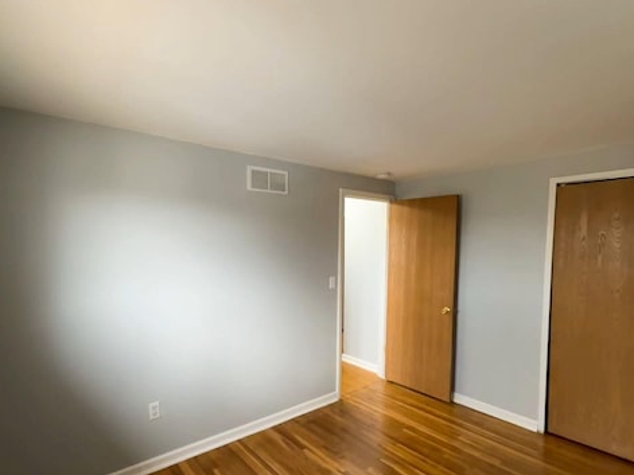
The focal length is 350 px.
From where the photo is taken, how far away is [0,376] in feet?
5.53

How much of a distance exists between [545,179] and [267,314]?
2.48 metres

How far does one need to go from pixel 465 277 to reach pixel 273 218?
191 cm

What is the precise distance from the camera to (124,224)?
83.3 inches

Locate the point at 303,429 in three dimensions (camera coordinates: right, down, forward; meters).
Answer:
(-0.12, 1.60, 2.83)

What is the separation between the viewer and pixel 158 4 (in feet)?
3.62

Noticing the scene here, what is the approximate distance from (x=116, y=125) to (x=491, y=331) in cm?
336

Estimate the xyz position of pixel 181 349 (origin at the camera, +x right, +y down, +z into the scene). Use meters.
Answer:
(-0.96, 0.79, 2.36)

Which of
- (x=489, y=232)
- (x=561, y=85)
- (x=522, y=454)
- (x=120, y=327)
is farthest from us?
(x=489, y=232)

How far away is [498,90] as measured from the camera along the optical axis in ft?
5.78

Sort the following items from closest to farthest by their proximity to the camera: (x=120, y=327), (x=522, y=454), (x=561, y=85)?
1. (x=561, y=85)
2. (x=120, y=327)
3. (x=522, y=454)

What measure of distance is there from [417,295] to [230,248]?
6.76 ft

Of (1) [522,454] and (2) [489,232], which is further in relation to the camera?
(2) [489,232]

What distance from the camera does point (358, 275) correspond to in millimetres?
4529

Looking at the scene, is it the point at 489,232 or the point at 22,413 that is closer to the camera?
the point at 22,413

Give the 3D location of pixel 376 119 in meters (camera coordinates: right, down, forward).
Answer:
(0.32, -0.66, 2.09)

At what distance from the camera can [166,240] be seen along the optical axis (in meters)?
2.29

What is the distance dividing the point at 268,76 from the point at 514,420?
3320 millimetres

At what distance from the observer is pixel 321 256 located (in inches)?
129

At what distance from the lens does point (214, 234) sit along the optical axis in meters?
2.54

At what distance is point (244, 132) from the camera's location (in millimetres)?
2276

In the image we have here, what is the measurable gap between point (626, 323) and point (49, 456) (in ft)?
12.6

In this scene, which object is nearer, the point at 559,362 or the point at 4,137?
the point at 4,137
